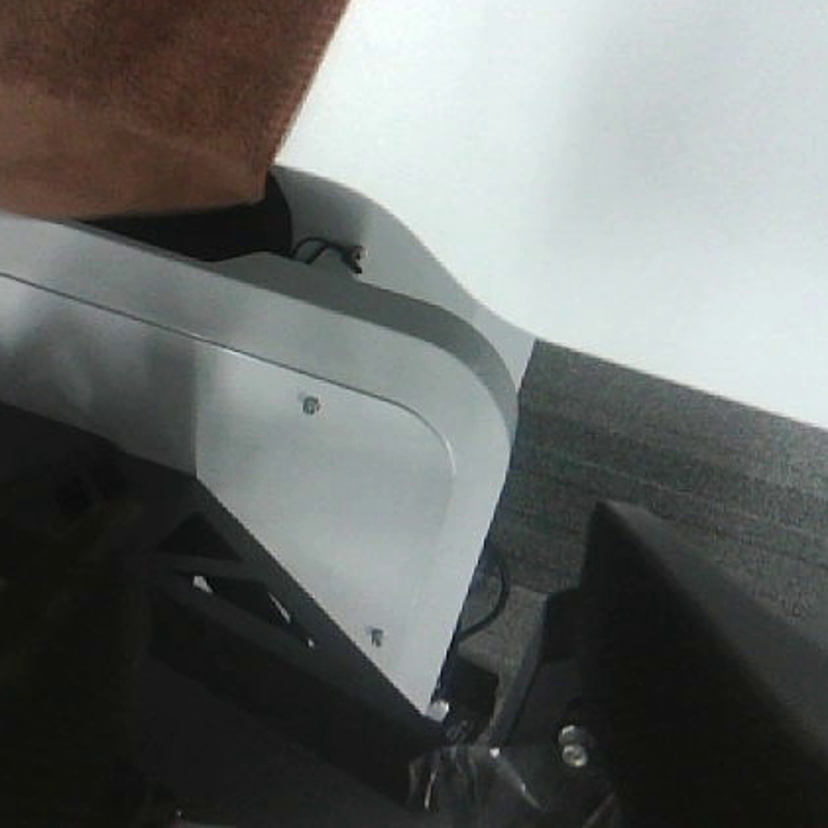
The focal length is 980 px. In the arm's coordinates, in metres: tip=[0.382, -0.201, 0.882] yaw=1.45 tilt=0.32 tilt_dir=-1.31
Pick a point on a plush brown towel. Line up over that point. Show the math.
Plush brown towel: pixel (58, 50)
Where the gripper would land: (520, 202)
Error right in the image ≈ -0.117 m
Error up in the image ≈ 0.027 m
Image right, in the arm's axes = (cos(yaw), sin(yaw)) = (cos(1.45), sin(1.45)) = (0.121, 0.993)
Image up, in the arm's axes = (-sin(yaw), cos(yaw)) = (-0.993, 0.121)
Move = error right * image right + error up * image up = -0.117 * (0.121, 0.993) + 0.027 * (-0.993, 0.121) = (-0.041, -0.113) m
New position = tip + move = (0.382, -0.201) + (-0.041, -0.113) = (0.341, -0.314) m
Length of the move = sqrt((-0.041)^2 + (-0.113)^2) = 0.120 m
Lined up before the move (within 0.02 m)? 0.120 >= 0.02, so no
